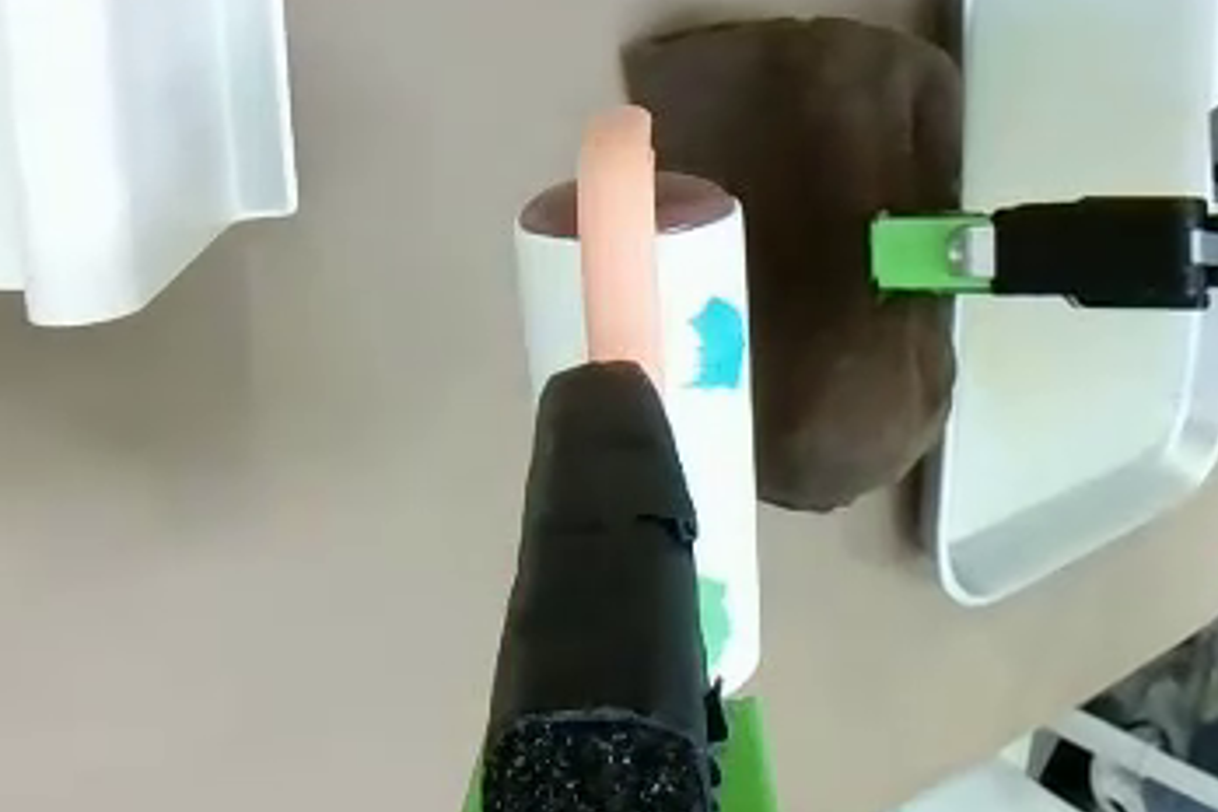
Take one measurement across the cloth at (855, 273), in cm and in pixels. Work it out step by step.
Actual size ≈ 15.0 cm
Edge pixels: (774, 24), (916, 460)
Size in pixels = √((916 − 774)² + (460 − 24)²) = 459 px
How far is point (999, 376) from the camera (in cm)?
61.1
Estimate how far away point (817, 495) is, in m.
0.411
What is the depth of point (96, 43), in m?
0.234
